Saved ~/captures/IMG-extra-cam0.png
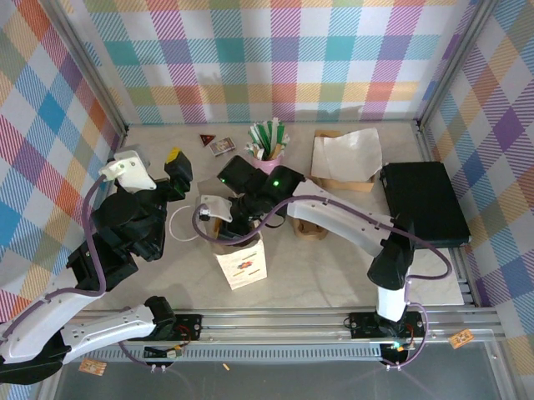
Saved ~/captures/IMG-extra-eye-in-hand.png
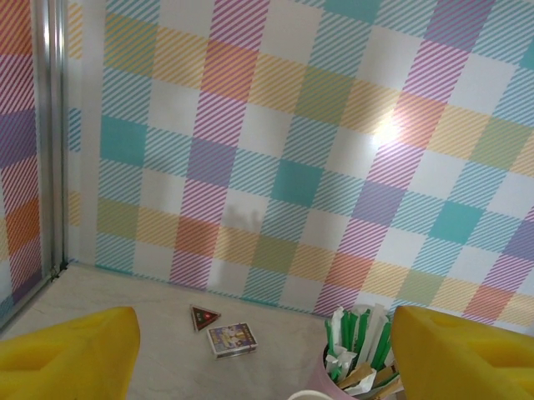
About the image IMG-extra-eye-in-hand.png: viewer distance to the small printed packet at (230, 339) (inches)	24.6
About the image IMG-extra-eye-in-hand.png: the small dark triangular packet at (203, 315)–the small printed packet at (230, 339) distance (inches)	3.4
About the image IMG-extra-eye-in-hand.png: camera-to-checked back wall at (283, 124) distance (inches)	24.1
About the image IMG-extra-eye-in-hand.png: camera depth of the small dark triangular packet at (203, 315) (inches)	26.7
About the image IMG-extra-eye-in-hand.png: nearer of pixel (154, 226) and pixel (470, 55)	pixel (470, 55)
